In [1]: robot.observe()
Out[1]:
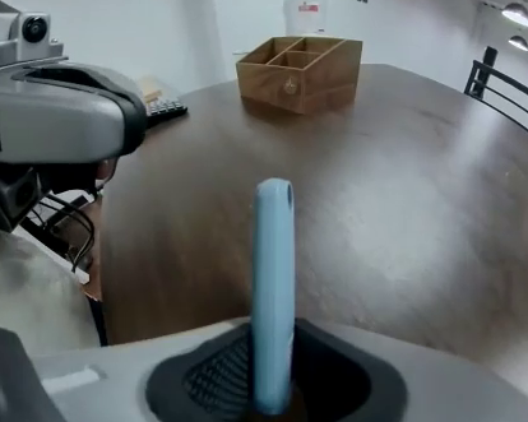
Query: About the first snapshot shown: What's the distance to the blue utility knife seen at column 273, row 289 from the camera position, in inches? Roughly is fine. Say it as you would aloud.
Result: three inches
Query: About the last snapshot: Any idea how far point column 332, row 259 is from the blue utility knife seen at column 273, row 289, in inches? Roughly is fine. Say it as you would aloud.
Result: three inches
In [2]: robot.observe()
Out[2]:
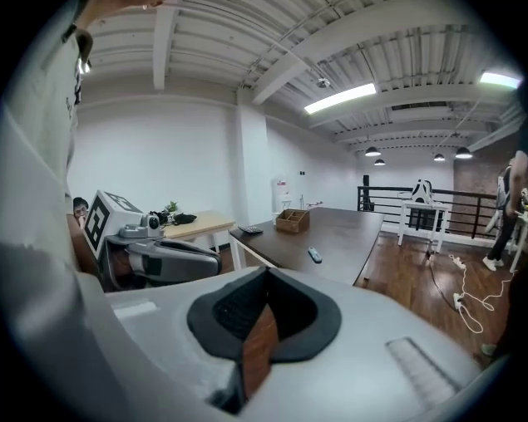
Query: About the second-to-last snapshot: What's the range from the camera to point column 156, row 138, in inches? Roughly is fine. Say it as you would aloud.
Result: twelve inches
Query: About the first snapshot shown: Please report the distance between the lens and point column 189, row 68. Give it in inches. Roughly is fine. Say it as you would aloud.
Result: fifty-three inches
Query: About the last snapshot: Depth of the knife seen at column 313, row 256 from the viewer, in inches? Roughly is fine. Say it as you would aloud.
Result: nineteen inches
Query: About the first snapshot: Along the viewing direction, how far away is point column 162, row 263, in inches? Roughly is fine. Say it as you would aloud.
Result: six inches
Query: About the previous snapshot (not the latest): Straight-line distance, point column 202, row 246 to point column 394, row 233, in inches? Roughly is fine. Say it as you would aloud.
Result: six inches
